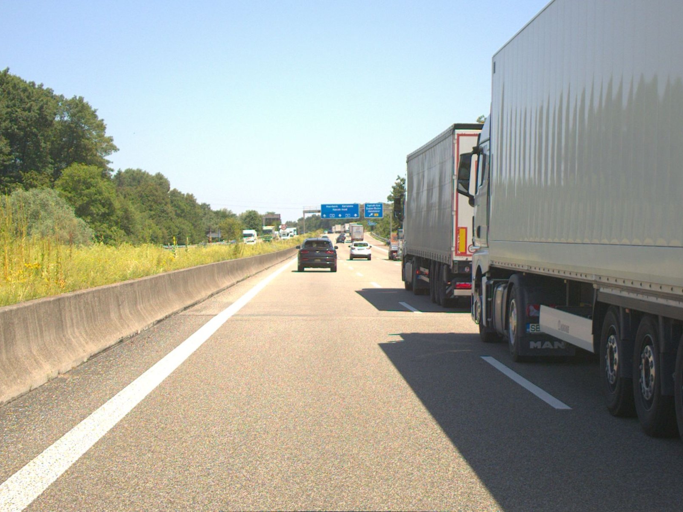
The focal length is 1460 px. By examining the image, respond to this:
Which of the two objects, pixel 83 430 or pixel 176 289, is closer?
pixel 83 430

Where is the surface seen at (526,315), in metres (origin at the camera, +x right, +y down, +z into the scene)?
(2.27, 0.73, 17.98)

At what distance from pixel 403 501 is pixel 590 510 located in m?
1.09

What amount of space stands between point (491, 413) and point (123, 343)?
27.5ft

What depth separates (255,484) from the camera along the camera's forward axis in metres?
9.12

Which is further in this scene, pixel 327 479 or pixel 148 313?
pixel 148 313

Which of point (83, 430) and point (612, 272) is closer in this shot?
point (83, 430)

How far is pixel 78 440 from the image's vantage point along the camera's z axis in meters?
11.0

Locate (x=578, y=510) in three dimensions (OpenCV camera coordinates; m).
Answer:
(1.34, 1.43, 8.30)

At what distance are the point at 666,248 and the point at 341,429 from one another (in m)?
2.97

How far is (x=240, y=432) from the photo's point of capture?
456 inches

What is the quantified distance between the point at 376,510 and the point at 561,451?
2844mm

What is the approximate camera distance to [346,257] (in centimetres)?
7228

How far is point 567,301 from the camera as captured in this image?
16489 millimetres

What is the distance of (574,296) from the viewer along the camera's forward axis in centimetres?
1653

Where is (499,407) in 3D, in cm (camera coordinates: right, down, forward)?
(145, 139, 1346)

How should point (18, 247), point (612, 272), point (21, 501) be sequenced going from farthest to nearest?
point (18, 247), point (612, 272), point (21, 501)

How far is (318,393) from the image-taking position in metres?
14.5

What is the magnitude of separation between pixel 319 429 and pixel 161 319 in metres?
13.8

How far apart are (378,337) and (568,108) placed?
835 cm

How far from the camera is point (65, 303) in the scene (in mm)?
17035

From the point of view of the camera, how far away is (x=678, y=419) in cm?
1111

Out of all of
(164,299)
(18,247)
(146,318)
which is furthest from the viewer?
(164,299)
